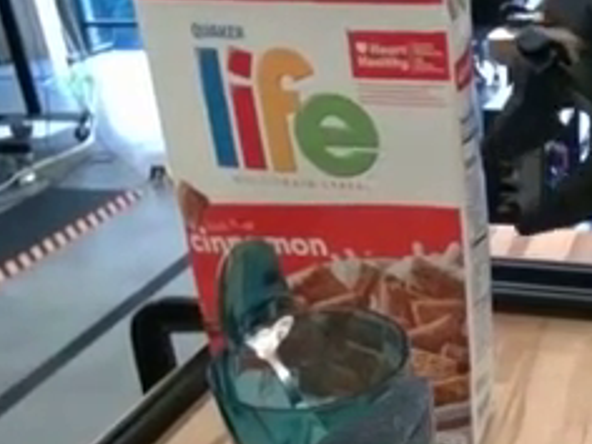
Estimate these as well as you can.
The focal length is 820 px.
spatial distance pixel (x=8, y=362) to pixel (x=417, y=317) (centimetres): 231.0
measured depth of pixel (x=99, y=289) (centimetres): 300.1
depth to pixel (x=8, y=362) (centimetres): 260.1
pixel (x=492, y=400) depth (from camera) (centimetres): 55.5
